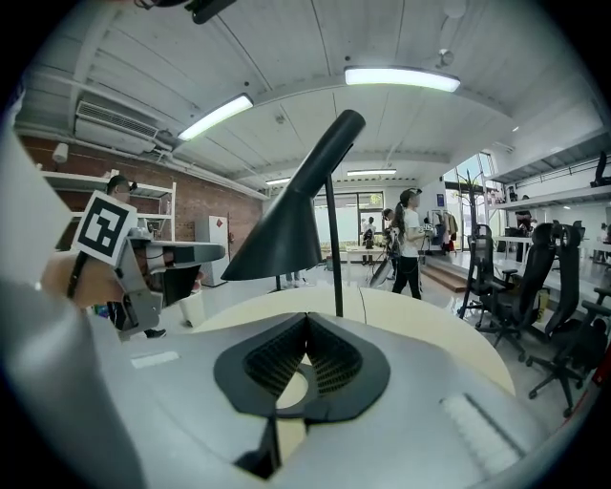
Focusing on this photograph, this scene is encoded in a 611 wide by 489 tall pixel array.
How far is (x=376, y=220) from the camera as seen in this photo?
14.074 feet

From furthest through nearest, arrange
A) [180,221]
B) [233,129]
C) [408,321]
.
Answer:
[180,221] → [233,129] → [408,321]

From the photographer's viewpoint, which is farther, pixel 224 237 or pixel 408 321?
pixel 224 237

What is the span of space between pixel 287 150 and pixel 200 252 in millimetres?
3035

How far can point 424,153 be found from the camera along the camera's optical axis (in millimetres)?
2218

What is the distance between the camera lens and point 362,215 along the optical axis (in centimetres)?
442.4

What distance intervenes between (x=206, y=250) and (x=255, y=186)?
185.64 inches

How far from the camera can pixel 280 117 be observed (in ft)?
5.38

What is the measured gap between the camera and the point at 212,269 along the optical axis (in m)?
2.35

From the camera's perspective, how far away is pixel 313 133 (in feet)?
6.68

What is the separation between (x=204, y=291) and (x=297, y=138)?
3148mm

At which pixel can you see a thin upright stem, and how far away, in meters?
[335,258], 0.190 meters

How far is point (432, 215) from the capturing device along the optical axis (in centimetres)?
344.8

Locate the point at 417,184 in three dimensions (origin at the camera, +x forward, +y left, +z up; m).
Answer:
(3.552, -3.289, 1.761)

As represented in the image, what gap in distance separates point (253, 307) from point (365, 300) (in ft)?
1.65

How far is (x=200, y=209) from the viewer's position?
101.76 inches

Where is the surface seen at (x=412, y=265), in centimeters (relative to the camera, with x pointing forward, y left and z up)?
(145.7, -121.8, -25.5)

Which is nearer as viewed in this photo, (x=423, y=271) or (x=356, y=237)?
(x=423, y=271)
